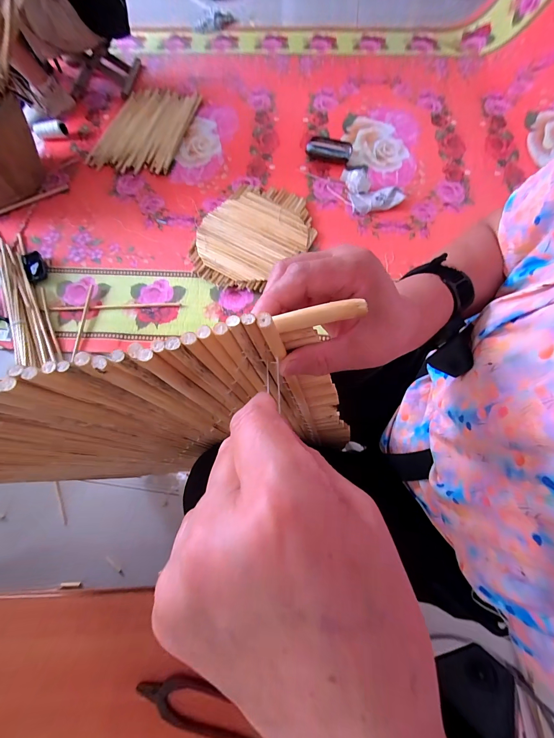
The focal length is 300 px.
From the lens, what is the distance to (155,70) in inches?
46.80

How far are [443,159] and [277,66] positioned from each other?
2.407 ft

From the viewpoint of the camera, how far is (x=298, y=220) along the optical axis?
91.6 centimetres

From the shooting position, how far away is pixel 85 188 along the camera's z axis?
0.99 meters

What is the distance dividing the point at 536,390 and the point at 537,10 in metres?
1.82

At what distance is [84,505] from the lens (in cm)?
70.1

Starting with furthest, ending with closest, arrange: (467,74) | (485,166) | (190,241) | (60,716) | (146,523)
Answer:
1. (467,74)
2. (485,166)
3. (190,241)
4. (146,523)
5. (60,716)

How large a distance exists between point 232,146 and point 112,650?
4.220 feet

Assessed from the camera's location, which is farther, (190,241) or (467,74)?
(467,74)

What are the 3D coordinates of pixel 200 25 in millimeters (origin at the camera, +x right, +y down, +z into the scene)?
(-315, -1419, 1238)

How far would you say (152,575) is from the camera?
1.990 feet

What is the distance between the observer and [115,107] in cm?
117.2

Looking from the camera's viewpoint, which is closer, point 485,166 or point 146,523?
point 146,523

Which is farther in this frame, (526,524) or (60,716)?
(60,716)

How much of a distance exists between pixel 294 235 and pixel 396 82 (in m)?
0.83

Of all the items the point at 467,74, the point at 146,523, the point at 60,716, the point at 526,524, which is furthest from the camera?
the point at 467,74

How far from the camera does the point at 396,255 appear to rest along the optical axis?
2.912 feet

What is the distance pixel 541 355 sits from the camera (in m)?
0.20

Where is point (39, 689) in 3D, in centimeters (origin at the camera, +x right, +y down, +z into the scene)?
(-29.7, 40.0, 37.5)

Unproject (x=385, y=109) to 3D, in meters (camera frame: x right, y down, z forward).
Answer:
(0.396, -0.947, 1.094)

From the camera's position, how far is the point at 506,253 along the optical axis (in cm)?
28.4

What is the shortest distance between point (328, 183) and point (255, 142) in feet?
1.00

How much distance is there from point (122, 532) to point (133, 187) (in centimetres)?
102.0
